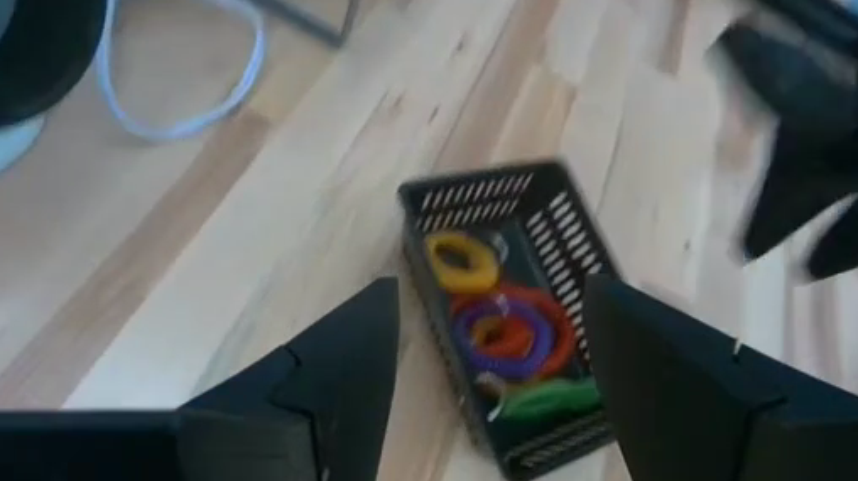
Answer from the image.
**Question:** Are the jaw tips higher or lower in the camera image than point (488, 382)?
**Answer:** higher

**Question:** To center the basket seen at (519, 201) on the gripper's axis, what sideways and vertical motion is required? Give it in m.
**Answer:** 0.034 meters right / 0.063 meters down

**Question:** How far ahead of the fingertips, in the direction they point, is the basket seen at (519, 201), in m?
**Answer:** roughly 0.234 meters

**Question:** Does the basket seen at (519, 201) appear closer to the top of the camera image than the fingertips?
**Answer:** yes

